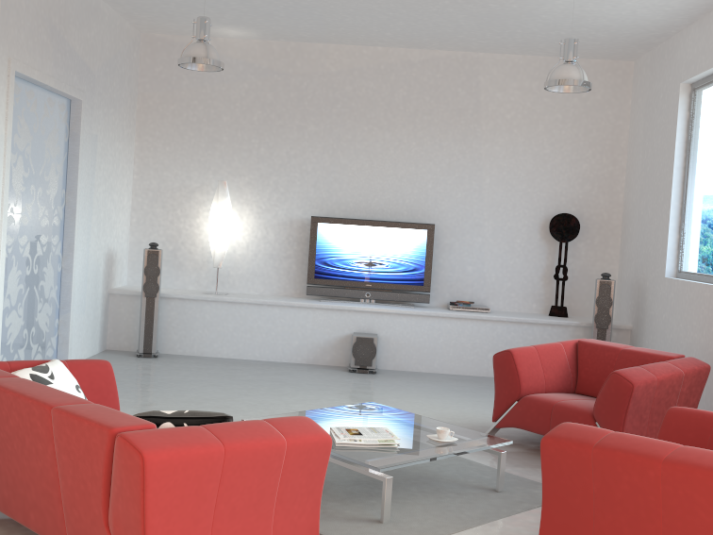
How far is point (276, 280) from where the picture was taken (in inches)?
372

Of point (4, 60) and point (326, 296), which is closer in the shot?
point (4, 60)

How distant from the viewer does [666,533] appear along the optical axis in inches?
126

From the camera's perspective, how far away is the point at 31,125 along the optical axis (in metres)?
6.80

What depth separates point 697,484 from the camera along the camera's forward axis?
10.0 ft

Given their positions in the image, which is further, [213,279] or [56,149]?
[213,279]

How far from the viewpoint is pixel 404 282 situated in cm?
916

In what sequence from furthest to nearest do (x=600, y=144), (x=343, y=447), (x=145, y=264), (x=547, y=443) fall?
1. (x=600, y=144)
2. (x=145, y=264)
3. (x=343, y=447)
4. (x=547, y=443)

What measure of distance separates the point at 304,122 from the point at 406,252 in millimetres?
1865

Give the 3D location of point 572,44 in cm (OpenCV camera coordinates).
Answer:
(173, -179, 674)

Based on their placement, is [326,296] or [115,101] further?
[326,296]

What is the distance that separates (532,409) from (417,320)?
10.4 ft

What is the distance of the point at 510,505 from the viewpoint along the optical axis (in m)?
4.62

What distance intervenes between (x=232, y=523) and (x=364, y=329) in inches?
229

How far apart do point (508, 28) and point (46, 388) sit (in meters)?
6.17

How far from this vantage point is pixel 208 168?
30.8 ft

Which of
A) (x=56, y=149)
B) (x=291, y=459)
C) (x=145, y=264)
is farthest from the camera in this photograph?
(x=145, y=264)

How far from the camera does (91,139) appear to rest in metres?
7.99

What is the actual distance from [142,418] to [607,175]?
7.29 meters

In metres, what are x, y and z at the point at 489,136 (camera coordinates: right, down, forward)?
(1.47, -1.46, 9.31)

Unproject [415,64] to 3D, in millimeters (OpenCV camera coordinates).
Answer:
(655, -2258, 9293)

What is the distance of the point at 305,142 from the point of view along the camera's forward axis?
936 centimetres

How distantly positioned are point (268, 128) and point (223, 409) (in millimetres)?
3910
